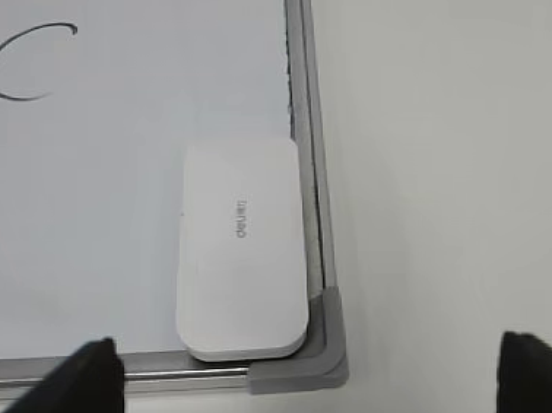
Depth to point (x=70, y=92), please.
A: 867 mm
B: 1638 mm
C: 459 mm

C

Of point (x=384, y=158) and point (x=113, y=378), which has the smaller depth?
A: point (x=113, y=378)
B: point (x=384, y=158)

A

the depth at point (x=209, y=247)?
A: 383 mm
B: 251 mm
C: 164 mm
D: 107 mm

A

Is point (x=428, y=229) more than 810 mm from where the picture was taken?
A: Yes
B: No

B

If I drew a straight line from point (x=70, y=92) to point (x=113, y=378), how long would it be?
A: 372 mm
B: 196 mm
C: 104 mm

A

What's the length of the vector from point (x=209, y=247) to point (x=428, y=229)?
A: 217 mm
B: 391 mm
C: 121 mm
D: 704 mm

C

